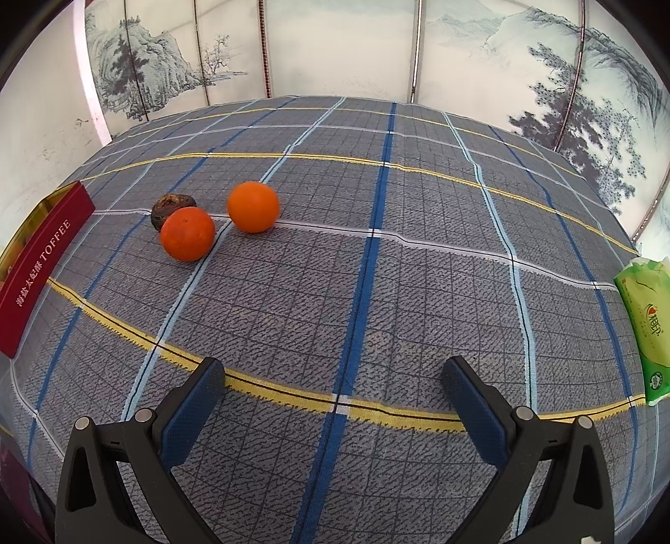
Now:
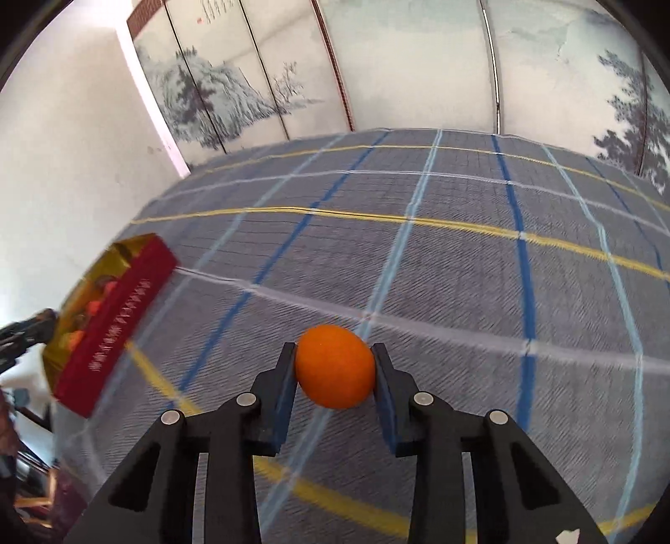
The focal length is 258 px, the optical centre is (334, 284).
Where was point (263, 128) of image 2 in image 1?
[186, 98]
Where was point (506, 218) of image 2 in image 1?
[375, 153]
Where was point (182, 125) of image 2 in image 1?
[112, 96]
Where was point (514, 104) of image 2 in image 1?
[429, 82]
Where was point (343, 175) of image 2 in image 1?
[242, 129]
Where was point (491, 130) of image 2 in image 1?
[404, 105]
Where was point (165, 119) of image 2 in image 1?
[97, 90]
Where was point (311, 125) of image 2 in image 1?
[232, 96]
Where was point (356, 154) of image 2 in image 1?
[260, 114]
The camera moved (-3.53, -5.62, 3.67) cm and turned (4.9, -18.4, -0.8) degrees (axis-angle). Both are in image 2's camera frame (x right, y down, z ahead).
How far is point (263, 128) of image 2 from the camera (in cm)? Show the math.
Same point in image 1: (186, 98)
Lens distortion: too large to triangulate
Estimated depth ≈ 110.9 cm
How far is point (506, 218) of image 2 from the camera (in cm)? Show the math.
Same point in image 1: (375, 153)
Lens distortion: too large to triangulate
Estimated depth ≈ 19.2 cm
